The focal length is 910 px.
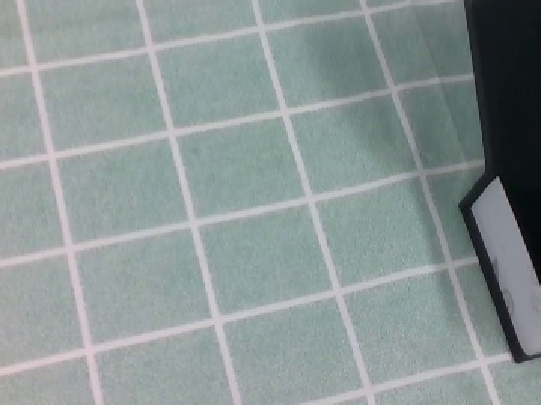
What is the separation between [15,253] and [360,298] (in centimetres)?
12.7

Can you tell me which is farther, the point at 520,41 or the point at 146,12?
the point at 146,12

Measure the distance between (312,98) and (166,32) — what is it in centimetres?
6.6

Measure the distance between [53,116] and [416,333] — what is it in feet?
0.528

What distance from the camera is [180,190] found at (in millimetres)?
347

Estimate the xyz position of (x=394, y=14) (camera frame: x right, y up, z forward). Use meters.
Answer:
(0.052, 0.080, 0.383)

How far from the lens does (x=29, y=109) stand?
0.354 m

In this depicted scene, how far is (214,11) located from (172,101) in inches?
1.79

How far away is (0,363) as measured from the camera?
0.318m

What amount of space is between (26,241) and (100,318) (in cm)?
4.0

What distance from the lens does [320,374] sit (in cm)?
32.4

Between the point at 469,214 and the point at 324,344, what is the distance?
75mm

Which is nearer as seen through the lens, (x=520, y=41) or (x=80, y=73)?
(x=520, y=41)

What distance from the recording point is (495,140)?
1.030ft

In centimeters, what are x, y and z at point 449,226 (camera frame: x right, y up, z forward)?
(6.9, -0.9, 34.9)

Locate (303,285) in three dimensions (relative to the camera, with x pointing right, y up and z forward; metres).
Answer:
(0.012, -0.031, 0.336)

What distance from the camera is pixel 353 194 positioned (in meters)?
0.351

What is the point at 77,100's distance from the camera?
35.7cm

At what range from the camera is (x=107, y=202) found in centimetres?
34.3

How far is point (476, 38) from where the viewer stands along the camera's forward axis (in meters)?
0.311
